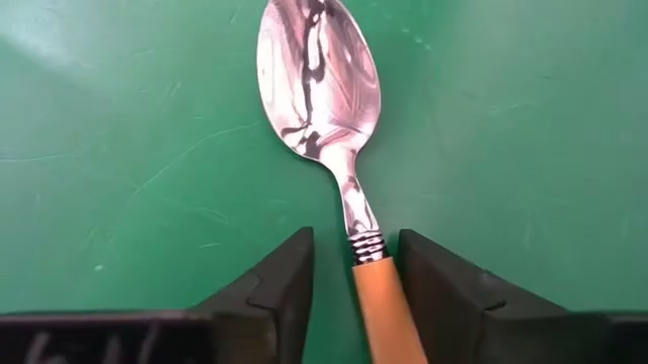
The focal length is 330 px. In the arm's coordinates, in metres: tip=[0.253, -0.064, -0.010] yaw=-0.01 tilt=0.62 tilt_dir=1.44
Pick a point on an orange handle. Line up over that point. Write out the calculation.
Orange handle: pixel (385, 319)
Spot straight below the gripper: (356, 242)
Gap right in the picture ~ 0.005 m
Gap up in the picture ~ -0.022 m
Picture right, in the arm's axes = (cos(yaw), sin(yaw)) = (cos(-0.01), sin(-0.01)) = (1.000, -0.010)
Picture up, in the arm's axes = (-sin(yaw), cos(yaw)) = (0.010, 1.000)
Move = gap right * picture right + gap up * picture up = 0.005 * (1.000, -0.010) + (-0.022) * (0.010, 1.000) = (0.005, -0.022) m
Goal = tip + move = (0.253, -0.064) + (0.005, -0.022) = (0.258, -0.086) m
Distance to move = sqrt(0.005**2 + (-0.022)**2) = 0.023 m
Lined up before moving (within 0.02 m)? 0.023 >= 0.02, so no
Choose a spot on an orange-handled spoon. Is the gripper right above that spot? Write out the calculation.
Orange-handled spoon: pixel (324, 96)
Spot straight below the gripper: (356, 242)
Gap right in the picture ~ -0.012 m
Gap up in the picture ~ 0.043 m
Picture right, in the arm's axes = (cos(yaw), sin(yaw)) = (cos(-0.01), sin(-0.01)) = (1.000, -0.010)
Picture up, in the arm's axes = (-sin(yaw), cos(yaw)) = (0.010, 1.000)
Move = gap right * picture right + gap up * picture up = -0.012 * (1.000, -0.010) + 0.043 * (0.010, 1.000) = (-0.012, 0.043) m
Goal = tip + move = (0.253, -0.064) + (-0.012, 0.043) = (0.241, -0.021) m
Distance to move = sqrt((-0.012)**2 + 0.043**2) = 0.045 m
Lined up (within 0.02 m)? 0.045 >= 0.02, so no
